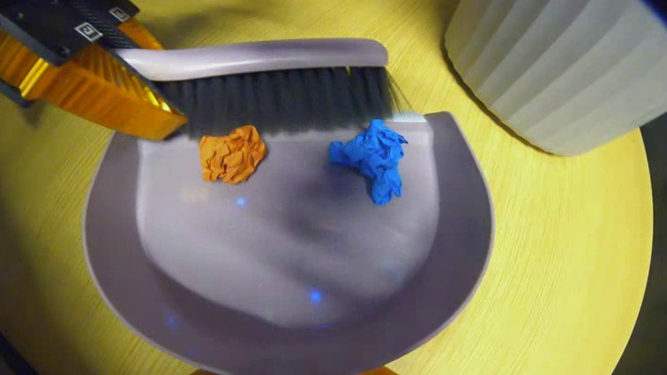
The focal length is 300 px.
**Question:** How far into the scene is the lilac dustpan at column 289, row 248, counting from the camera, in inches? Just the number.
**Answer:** 6.7

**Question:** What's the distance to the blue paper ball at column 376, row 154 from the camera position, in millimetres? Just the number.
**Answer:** 167

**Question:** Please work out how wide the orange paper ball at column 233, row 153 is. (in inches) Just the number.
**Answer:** 1.6

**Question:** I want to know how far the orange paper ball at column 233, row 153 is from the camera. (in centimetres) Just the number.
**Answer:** 17.2

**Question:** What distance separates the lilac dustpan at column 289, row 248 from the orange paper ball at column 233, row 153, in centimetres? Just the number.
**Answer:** 7.1

